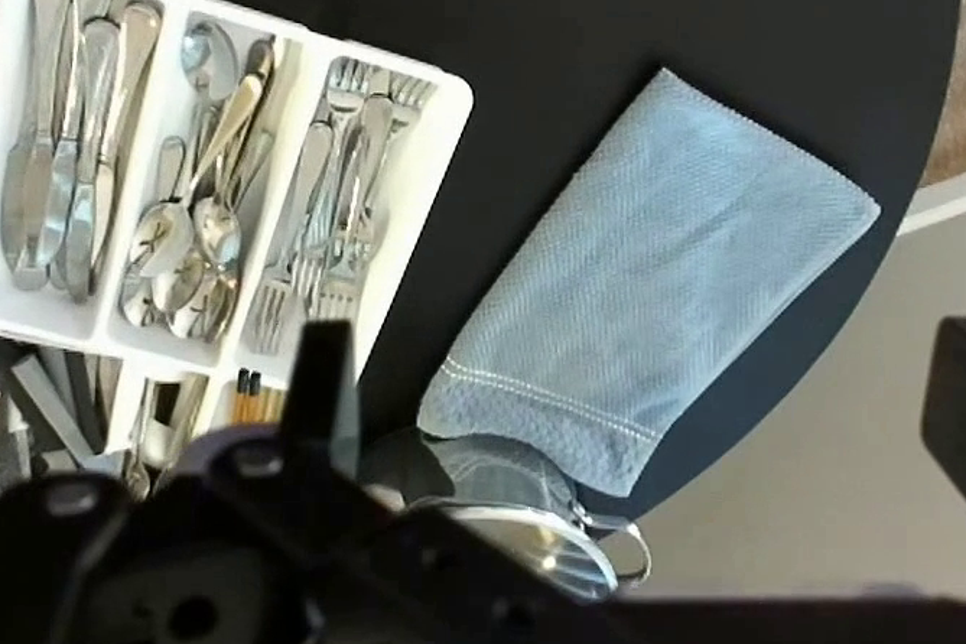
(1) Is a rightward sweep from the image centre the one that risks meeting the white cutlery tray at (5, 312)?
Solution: no
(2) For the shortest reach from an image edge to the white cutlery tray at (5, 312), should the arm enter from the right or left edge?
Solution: left
